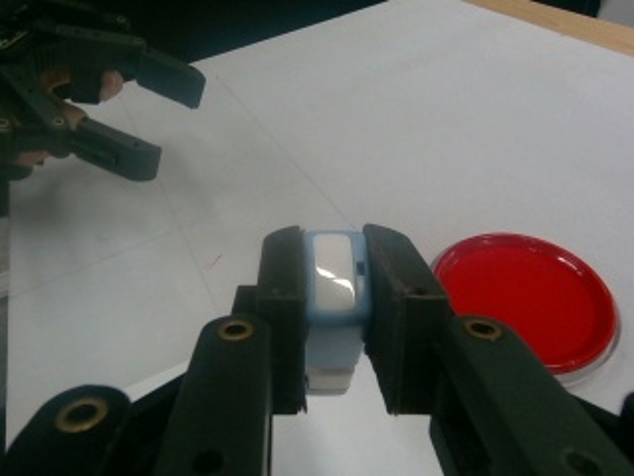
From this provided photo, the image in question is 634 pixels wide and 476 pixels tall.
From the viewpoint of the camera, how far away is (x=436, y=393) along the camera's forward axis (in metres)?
0.076

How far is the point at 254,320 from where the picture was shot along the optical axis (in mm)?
72

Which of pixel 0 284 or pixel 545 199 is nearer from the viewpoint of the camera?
pixel 545 199

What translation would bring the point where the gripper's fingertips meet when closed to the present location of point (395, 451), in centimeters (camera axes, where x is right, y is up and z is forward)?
(2.7, -7.7, 5.6)

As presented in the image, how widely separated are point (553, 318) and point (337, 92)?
10.23 inches

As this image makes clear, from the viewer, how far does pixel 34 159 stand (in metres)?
0.224

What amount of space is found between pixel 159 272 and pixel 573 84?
341 mm

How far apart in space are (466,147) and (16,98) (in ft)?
0.878

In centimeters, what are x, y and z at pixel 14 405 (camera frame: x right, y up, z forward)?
(-14.4, -8.0, 19.6)

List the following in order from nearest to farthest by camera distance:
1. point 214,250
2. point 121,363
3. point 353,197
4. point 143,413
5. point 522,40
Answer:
point 143,413
point 121,363
point 214,250
point 353,197
point 522,40

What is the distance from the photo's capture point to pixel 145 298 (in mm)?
234

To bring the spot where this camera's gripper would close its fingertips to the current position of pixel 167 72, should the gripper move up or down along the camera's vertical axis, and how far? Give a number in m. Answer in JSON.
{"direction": "up", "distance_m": 0.107}

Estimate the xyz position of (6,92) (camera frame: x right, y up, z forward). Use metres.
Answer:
(-0.149, 0.070, 0.198)

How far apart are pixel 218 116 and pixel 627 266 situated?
30.4 centimetres

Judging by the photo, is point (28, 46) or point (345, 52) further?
point (345, 52)

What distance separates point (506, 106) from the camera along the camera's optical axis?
33.4cm

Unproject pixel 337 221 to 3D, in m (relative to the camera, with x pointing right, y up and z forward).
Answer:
(0.012, 0.010, 0.263)

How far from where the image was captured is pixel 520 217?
0.252m

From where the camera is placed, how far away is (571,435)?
51 millimetres

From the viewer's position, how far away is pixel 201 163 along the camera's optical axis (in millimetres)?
320

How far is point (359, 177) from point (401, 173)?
0.028m

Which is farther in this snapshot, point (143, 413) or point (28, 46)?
point (28, 46)

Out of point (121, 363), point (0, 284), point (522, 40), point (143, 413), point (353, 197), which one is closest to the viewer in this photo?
point (143, 413)

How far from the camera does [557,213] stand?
0.826 feet

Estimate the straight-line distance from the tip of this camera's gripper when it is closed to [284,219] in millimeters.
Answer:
158

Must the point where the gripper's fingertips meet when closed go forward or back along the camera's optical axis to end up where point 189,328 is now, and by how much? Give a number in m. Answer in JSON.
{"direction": "forward", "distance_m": 0.105}

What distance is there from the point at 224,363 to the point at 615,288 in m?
0.218
